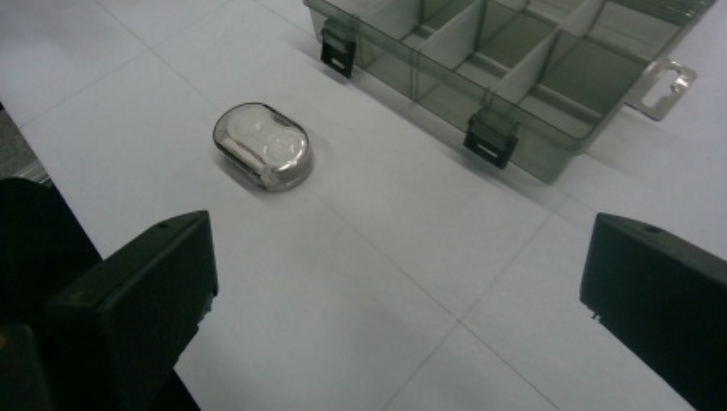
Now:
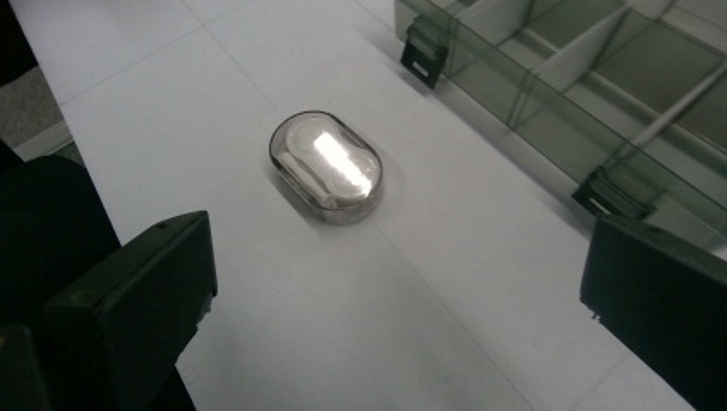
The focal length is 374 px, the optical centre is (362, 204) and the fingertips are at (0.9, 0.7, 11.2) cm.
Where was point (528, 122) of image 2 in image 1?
[429, 95]
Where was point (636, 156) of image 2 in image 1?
[495, 100]
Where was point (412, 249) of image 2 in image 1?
[340, 202]
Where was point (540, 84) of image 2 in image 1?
[423, 58]
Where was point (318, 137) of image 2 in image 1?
[254, 123]
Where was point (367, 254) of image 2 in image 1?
[304, 211]
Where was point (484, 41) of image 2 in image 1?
[382, 33]
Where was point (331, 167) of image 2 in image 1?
[266, 144]
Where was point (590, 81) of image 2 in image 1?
[475, 59]
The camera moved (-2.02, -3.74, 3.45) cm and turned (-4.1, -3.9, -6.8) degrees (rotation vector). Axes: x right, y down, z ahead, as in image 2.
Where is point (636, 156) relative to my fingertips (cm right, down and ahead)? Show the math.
In image 1: (495, 100)
Lens distortion: small
Corrected for the turn = (495, 100) rotated by (4.1, 3.9, 6.8) degrees = (541, 86)
Parallax in x = 541 - 636 = -95 px
Pixels from centre = 541 - 362 = 179 px
Depth = (focal length * move right - pixels from centre * move ahead) / parallax = (374 * (-2.02) - 179 * 3.45) / (-95) = (-755.48 - 617.55) / (-95) = -1373.03 / (-95) = 14.5 cm
Right of the camera: about 10.8 cm
Down from the camera: about -1.9 cm
From the fingertips = (right, down, depth) - fingertips = (10.8, -1.9, 14.5) - (0.9, 0.7, 11.2) = (9.9, -2.6, 3.3) cm
Between the fingers? no
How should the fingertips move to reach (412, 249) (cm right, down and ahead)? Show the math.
In image 1: (340, 202)
Lens distortion: small
Corrected for the turn = (340, 202) rotated by (4.1, 3.9, 6.8) degrees = (367, 174)
Parallax in y = 174 - 249 = -75 px
Pixels from centre = 174 - 204 = -30 px
Depth = (focal length * move down - pixels from centre * move ahead) / parallax = (374 * (-3.74) - (-30) * 3.45) / (-75) = (-1398.76 - (-103.5)) / (-75) = -1295.26 / (-75) = 17.3 cm
Right of the camera = (x - centre x) * depth / focal length = (412 - 362) * 17.3 / 374 = 2.3 cm
Down from the camera = (y - centre y) * depth / focal length = (249 - 204) * 17.3 / 374 = 2.1 cm
From the fingertips = (right, down, depth) - fingertips = (2.3, 2.1, 17.3) - (0.9, 0.7, 11.2) = (1.4, 1.4, 6.1) cm
Between the fingers? no
